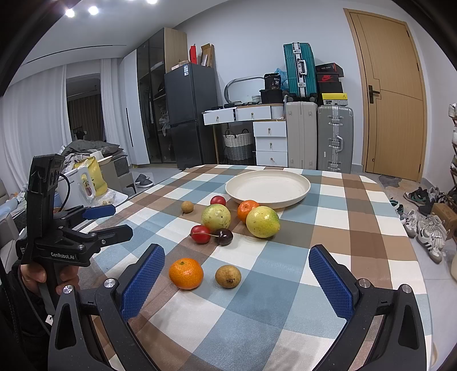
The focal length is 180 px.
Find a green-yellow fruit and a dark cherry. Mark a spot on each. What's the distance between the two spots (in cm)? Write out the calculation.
Green-yellow fruit: pixel (262, 221), depth ≈ 24.5 cm
Dark cherry: pixel (224, 236), depth ≈ 25.3 cm
Gap in the image plane ≈ 5.9 cm
Depth gap = 25.3 - 24.5 = 0.8 cm
Distance = sqrt(gap in the image plane^2 + depth gap^2) = sqrt(5.9^2 + 0.8^2) = 6.0 cm
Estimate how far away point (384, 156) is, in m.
1.49
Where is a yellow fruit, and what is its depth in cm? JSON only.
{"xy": [227, 274], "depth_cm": 18.1}
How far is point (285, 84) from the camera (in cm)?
150.4
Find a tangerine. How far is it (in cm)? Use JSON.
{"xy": [184, 272], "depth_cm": 17.8}
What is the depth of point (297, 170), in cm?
54.2
